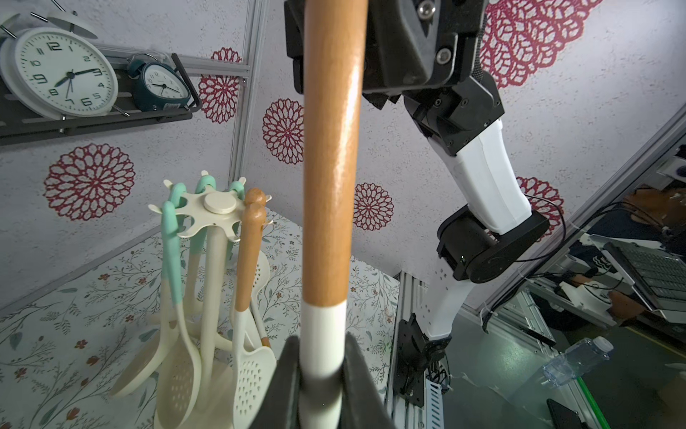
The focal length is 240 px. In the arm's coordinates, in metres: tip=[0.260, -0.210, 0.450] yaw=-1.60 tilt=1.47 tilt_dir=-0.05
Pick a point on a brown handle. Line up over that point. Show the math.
Brown handle: at (331, 167)
Where the gripper would land: below the picture
Gap right in the picture ≈ -0.020 m
Gap up in the picture ≈ 0.000 m
Picture right, in the arm's axes = (cos(yaw), sin(yaw)) = (cos(-1.60), sin(-1.60)) = (-0.029, -1.000)
Picture up, in the arm's axes = (-sin(yaw), cos(yaw)) = (1.000, -0.029)
Move = gap right × picture right + gap up × picture up = -0.020 × (-0.029, -1.000) + 0.000 × (1.000, -0.029) = (0.001, 0.020) m
Goal = tip + move = (0.260, -0.210) + (0.001, 0.020) = (0.261, -0.190) m
Distance to move = √(0.001² + 0.020²) = 0.02002 m
Lined up already (within 0.02 m)? 0.02002 ≥ 0.02, so no
